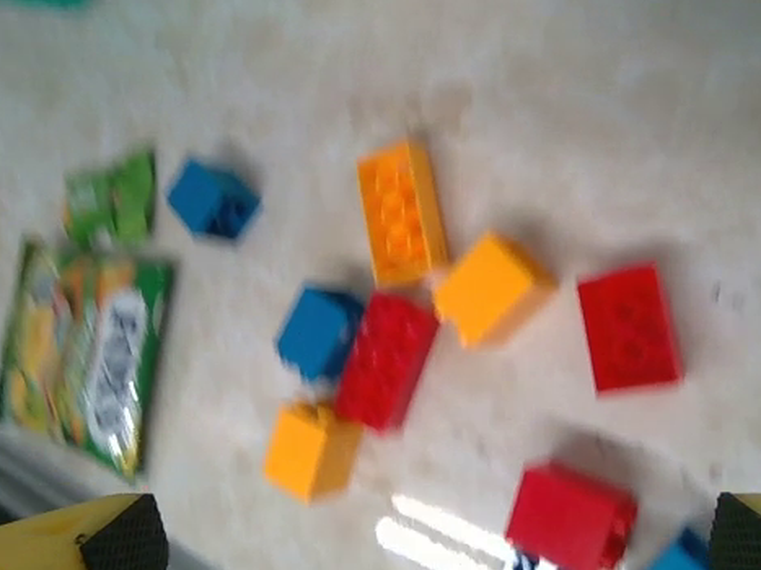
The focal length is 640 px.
How far should you strafe to line up with the crinkly green snack packet seen at (85, 350) (cm)? Roughly is fine. Answer in a sentence. -> Seen from the wrist camera, the crinkly green snack packet seen at (85, 350) is offset from the fingertips by 22 centimeters to the left.
The square red brick seen at (628, 326), left of the hand or right of it? Answer in a sentence. -> Relative to my fingers, the square red brick seen at (628, 326) is on my right.
Left of the end effector or right of it, where's the long red brick seen at (387, 359)? Answer in a sentence. -> To line up with the long red brick seen at (387, 359), the gripper must shift left.
Check the distance from my fingertips to the blue brick seen at (318, 329). Measure in cm. Roughly is fine. Answer in a sentence. -> The gap between the jaw tips and the blue brick seen at (318, 329) is about 22 centimeters.
